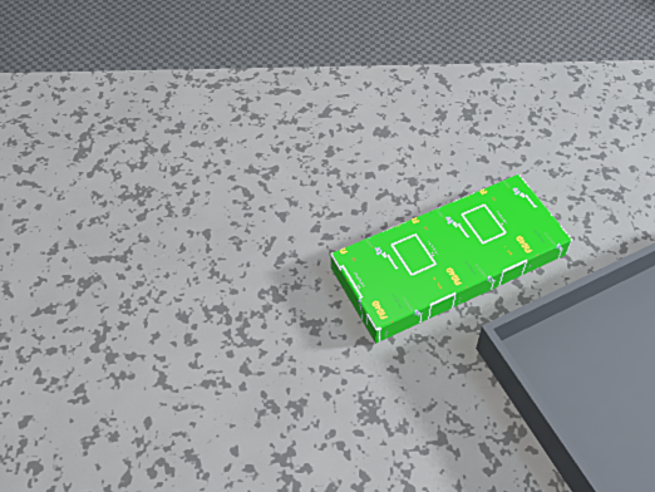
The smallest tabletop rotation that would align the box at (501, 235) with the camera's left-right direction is 26 deg.
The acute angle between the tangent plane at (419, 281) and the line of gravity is 90 deg.
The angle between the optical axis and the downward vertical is 34 deg.
